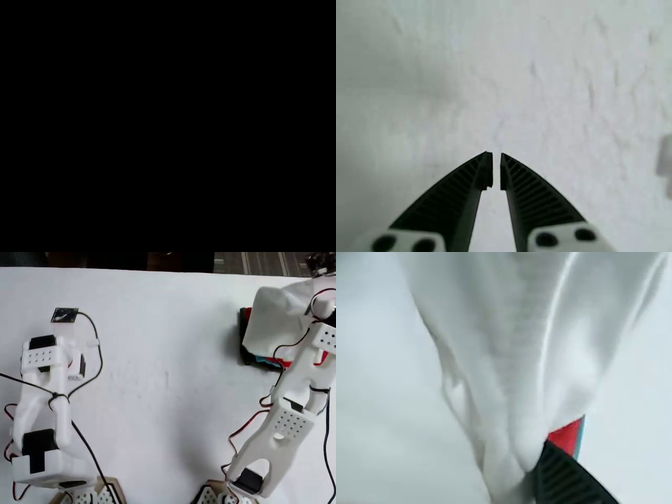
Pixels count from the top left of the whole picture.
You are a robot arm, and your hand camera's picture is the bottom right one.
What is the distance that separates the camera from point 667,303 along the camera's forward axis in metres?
0.352

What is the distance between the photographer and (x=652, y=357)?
33.7 cm

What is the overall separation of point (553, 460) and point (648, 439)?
0.224 m

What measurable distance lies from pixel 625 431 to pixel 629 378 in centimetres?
4.7

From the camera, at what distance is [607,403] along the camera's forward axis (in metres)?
0.313

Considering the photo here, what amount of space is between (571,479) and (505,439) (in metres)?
0.026

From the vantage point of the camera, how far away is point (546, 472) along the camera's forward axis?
0.403 feet

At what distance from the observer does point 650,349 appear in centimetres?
33.7

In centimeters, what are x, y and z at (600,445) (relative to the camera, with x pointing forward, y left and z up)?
(30.5, -7.9, -5.6)

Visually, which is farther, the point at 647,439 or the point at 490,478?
the point at 647,439

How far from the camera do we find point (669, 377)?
340 millimetres

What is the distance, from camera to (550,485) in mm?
115

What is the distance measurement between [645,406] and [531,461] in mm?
230

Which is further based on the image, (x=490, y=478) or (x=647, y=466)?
(x=647, y=466)

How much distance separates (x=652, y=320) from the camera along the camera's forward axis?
1.126 feet

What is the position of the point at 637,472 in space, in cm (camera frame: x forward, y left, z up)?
(31.4, -11.3, -8.0)
